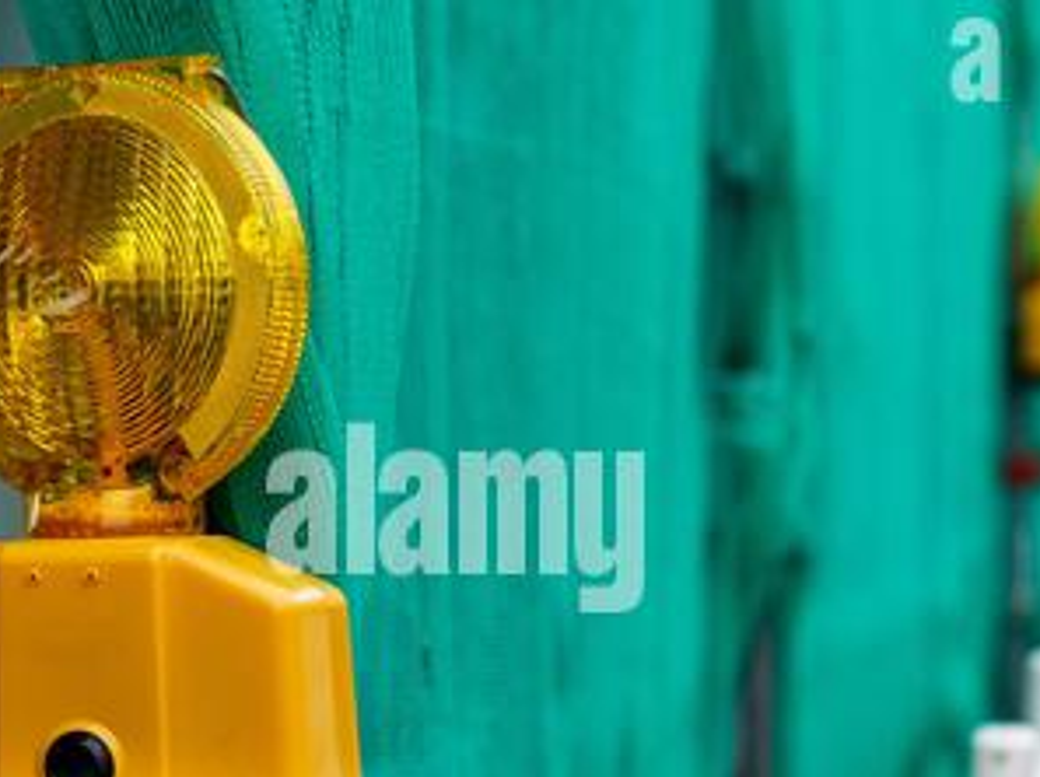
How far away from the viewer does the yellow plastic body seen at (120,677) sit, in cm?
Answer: 151.7 centimeters.
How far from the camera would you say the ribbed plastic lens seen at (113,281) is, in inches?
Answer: 60.7 inches.
